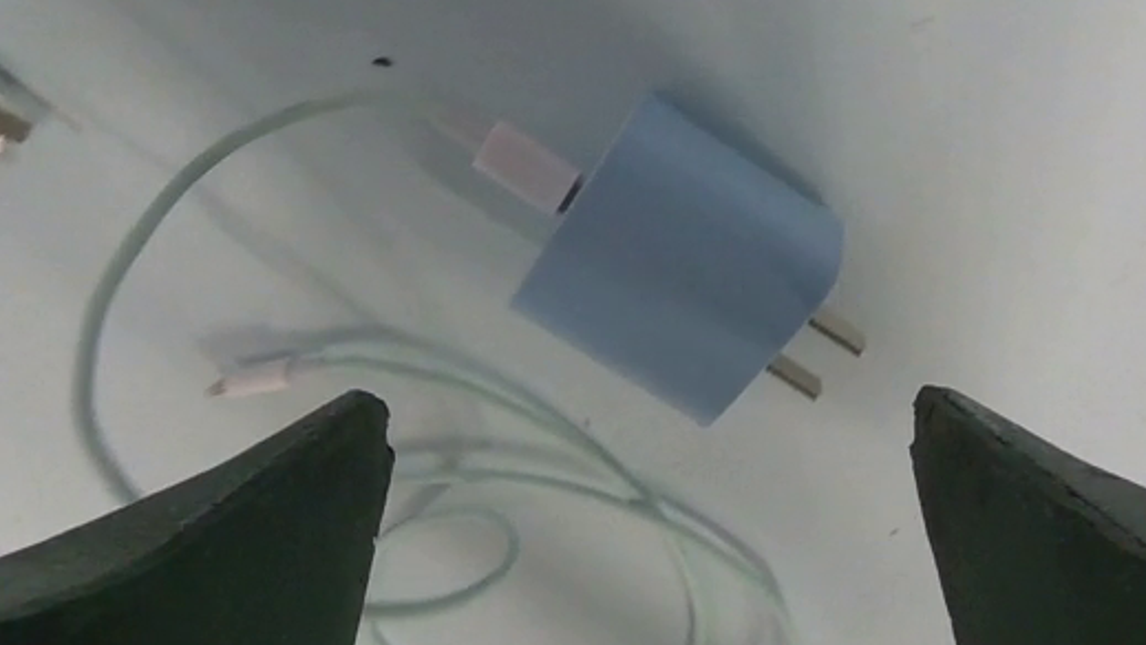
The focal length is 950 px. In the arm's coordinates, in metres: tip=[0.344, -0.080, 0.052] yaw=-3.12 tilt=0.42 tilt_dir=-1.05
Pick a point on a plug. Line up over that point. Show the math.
Plug: at (681, 281)
Spot straight below the gripper: (672, 343)
Gap right in the picture ≈ 0.001 m
Gap up in the picture ≈ 0.012 m
Picture right, in the arm's axes = (cos(yaw), sin(yaw)) = (cos(-3.12), sin(-3.12)) = (-1.000, -0.022)
Picture up, in the arm's axes = (-sin(yaw), cos(yaw)) = (0.022, -1.000)
Move = gap right · picture right + gap up · picture up = 0.001 · (-1.000, -0.022) + 0.012 · (0.022, -1.000) = (-0.001, -0.012) m
Goal = tip + move = (0.344, -0.080) + (-0.001, -0.012) = (0.343, -0.092) m
Distance to move = √((-0.001)² + (-0.012)²) = 0.012 m
Lined up before the move (within 0.02 m)? 0.012 < 0.02, so yes
